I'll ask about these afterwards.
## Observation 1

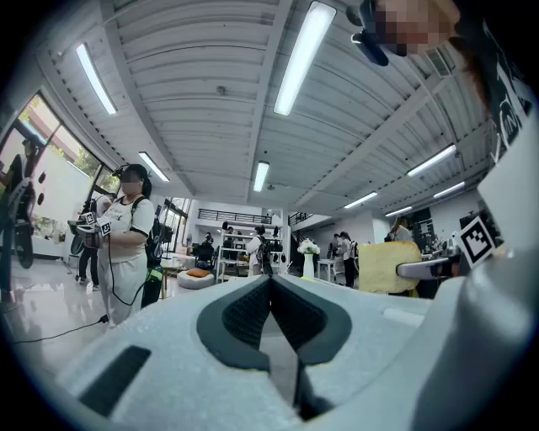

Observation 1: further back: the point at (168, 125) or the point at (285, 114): The point at (168, 125)
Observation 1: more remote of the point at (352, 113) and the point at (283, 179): The point at (283, 179)
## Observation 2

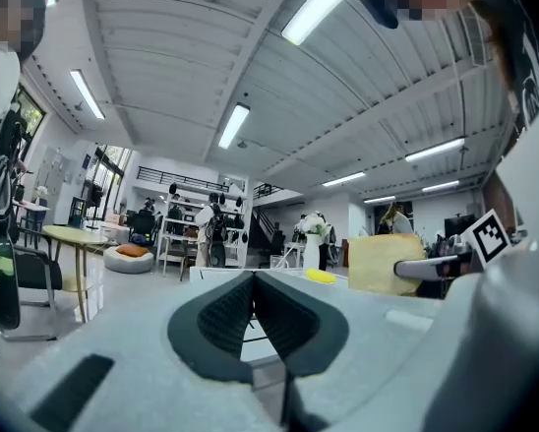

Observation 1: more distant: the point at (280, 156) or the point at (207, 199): The point at (207, 199)
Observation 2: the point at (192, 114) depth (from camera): 2.07 m
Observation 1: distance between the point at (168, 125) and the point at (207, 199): 2.95 m
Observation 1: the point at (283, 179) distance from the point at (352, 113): 2.24 m
